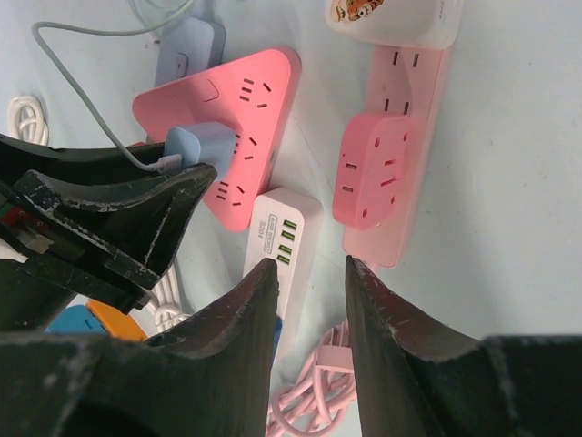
In this image, the depth of the surface at (323, 346) is roughly 0.300 m.
In this image, the depth of the surface at (550, 87) is roughly 0.217 m.
In this image, the depth of the surface at (44, 56) is roughly 0.477 m.
In this image, the depth of the surface at (43, 281) is roughly 0.187 m.
In this image, the depth of the surface at (493, 404) is roughly 0.033 m.
In this image, the depth of the surface at (556, 312) is roughly 0.245 m.
The surface at (433, 117) has a depth from the camera of 0.238 m.
Going straight from the surface at (433, 117) to the surface at (44, 56) covers 0.468 m.
